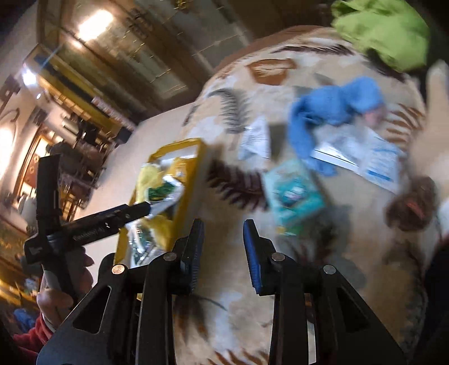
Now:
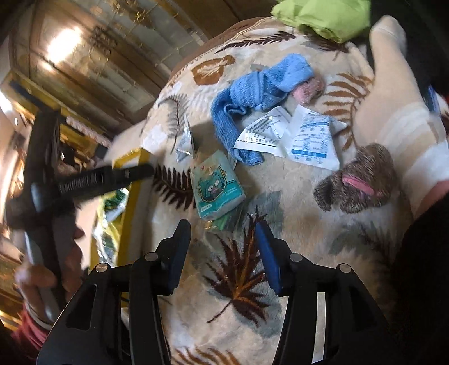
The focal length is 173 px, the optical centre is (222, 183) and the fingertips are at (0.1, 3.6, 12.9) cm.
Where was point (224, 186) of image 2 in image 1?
[307, 195]
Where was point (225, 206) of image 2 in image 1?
[307, 214]
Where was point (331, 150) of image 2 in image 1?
[396, 176]
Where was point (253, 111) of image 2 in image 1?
[325, 123]
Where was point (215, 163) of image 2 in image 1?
[296, 170]
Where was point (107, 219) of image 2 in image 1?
[151, 210]
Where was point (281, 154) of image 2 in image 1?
[358, 172]
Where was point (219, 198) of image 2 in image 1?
[301, 206]
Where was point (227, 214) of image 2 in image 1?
[303, 223]
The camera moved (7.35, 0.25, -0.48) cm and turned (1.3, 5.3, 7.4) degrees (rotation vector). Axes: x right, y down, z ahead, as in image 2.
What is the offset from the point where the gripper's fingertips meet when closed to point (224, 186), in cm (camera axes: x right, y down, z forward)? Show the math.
In image 1: (307, 195)
Lens distortion: too large to triangulate
Estimated depth ≈ 18.0 cm
Right of the camera = (x - centre x) × depth / focal length = (224 - 222) × 18.0 / 173 = 0.2 cm
Down from the camera = (y - centre y) × depth / focal length = (186 - 183) × 18.0 / 173 = 0.3 cm
From the fingertips = (right, down, depth) - fingertips = (0.2, 0.3, 18.0) - (0.1, 3.6, 12.9) = (0.1, -3.3, 5.1) cm
Between the fingers? no
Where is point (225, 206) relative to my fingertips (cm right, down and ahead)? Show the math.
In image 1: (307, 214)
Lens distortion: too large to triangulate
Estimated depth ≈ 17.6 cm
Right of the camera = (x - centre x) × depth / focal length = (225 - 222) × 17.6 / 173 = 0.3 cm
Down from the camera = (y - centre y) × depth / focal length = (206 - 183) × 17.6 / 173 = 2.3 cm
From the fingertips = (right, down, depth) - fingertips = (0.3, 2.3, 17.6) - (0.1, 3.6, 12.9) = (0.2, -1.3, 4.7) cm
Between the fingers? no
